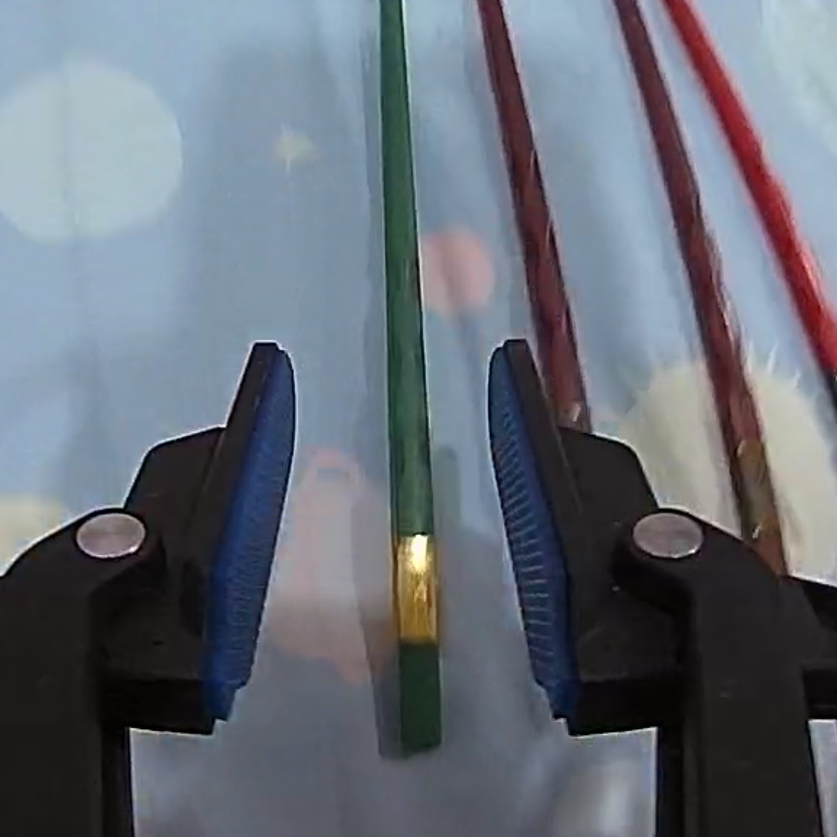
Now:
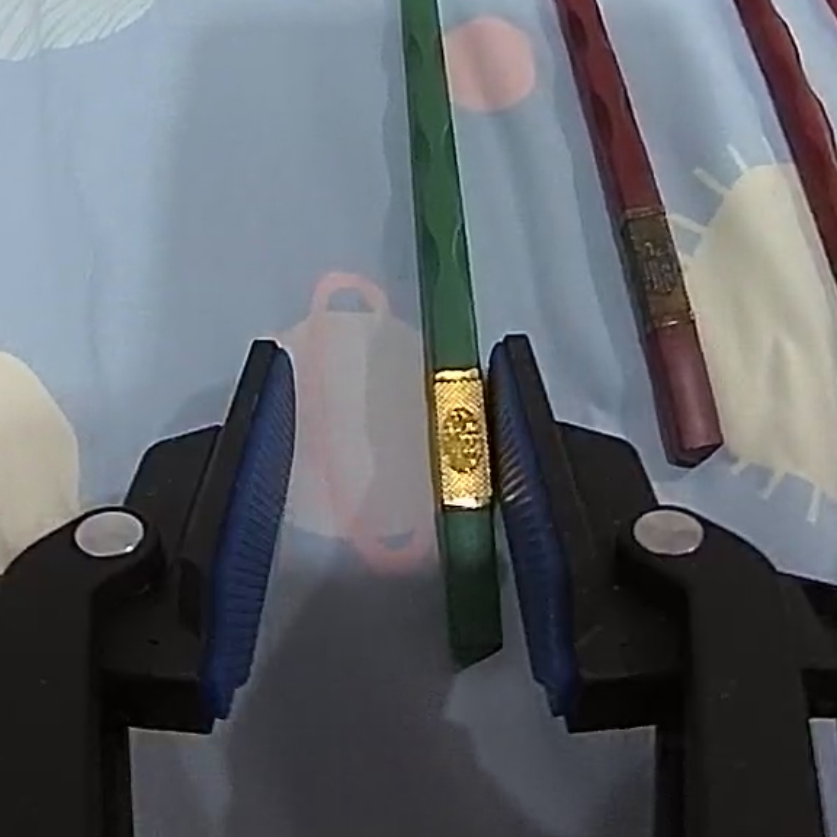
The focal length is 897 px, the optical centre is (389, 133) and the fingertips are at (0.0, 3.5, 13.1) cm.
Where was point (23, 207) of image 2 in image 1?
[63, 381]
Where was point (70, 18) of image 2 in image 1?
[97, 205]
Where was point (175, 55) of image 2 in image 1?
[188, 250]
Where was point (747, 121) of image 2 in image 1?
[667, 321]
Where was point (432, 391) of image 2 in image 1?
[396, 553]
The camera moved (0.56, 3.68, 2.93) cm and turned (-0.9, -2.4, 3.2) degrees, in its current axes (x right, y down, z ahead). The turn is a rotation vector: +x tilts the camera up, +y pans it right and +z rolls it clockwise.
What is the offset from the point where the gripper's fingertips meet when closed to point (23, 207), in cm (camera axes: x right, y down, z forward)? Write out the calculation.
In image 1: (63, 381)
Lens distortion: too large to triangulate
Depth by eye ≈ 13.7 cm
Right of the camera ≈ -5.9 cm
Down from the camera ≈ 1.2 cm
Offset = (right, down, depth) - fingertips = (-5.9, 1.2, 13.7) - (0.0, 3.5, 13.1) = (-5.9, -2.3, 0.6) cm
Would closing now pinch that exact spot? no
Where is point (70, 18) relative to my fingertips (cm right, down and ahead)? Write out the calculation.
In image 1: (97, 205)
Lens distortion: large, but it has little effect on this depth
With the camera's turn undone = (97, 205) rotated by (0.9, 2.4, -3.2) degrees = (142, 205)
Parallax in y = 205 - 18 = 187 px
Pixels from centre = 205 - 133 = 72 px
Depth = (focal length · move down - pixels from centre · move ahead) / parallax = (897 · 3.68 - 72 · 2.93) / 187 = (3300.96 - 210.96) / 187 = 3090 / 187 = 16.5 cm
Right of the camera ≈ -6.2 cm
Down from the camera ≈ -2.2 cm
Offset = (right, down, depth) - fingertips = (-6.2, -2.2, 16.5) - (0.0, 3.5, 13.1) = (-6.2, -5.7, 3.4) cm
Would closing now pinch that exact spot? no
